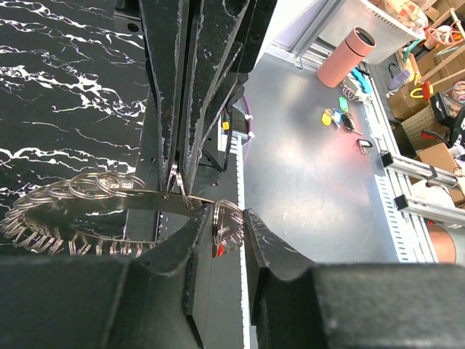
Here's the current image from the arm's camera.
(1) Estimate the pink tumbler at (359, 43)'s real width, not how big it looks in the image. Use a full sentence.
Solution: A gripper closing on the pink tumbler at (359, 43) needs an opening of about 60mm.
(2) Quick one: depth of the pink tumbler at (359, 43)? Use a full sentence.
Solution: The estimated depth of the pink tumbler at (359, 43) from the camera is 624mm.
